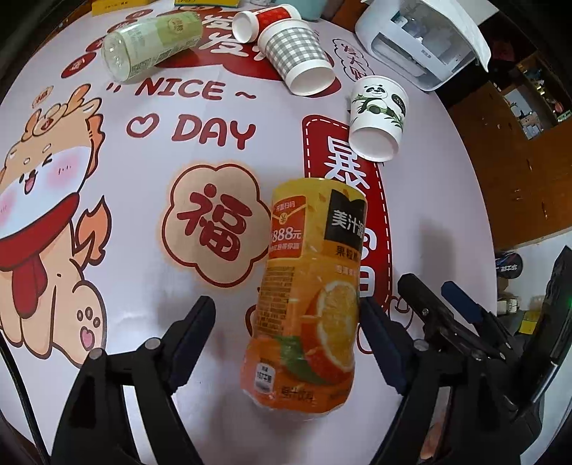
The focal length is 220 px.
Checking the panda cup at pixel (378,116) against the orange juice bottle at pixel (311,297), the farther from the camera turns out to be the panda cup.
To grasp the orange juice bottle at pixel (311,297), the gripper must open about 51 mm.
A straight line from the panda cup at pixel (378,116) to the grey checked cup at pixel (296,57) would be 101 mm long.
